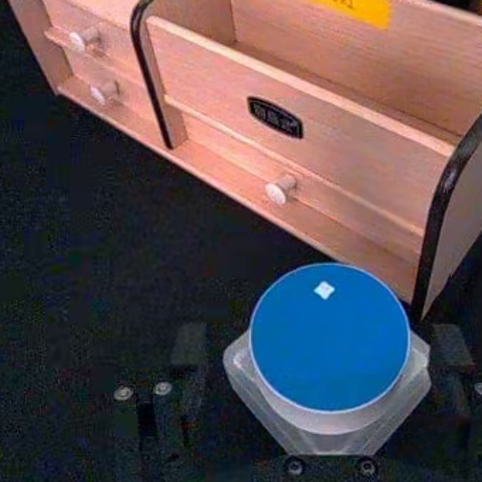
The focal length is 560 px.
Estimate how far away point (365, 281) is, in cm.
19.1
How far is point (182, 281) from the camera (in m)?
0.267
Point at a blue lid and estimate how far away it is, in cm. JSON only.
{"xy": [329, 333], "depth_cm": 17.9}
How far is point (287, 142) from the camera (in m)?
0.248
